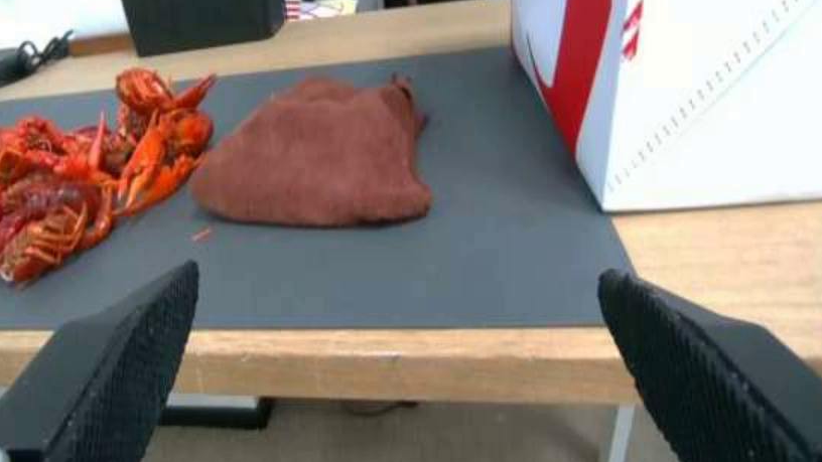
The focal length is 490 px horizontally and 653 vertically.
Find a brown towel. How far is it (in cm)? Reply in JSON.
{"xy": [321, 157], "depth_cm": 34.8}
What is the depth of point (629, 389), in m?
0.21
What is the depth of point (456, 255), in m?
0.28
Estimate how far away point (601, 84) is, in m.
0.27
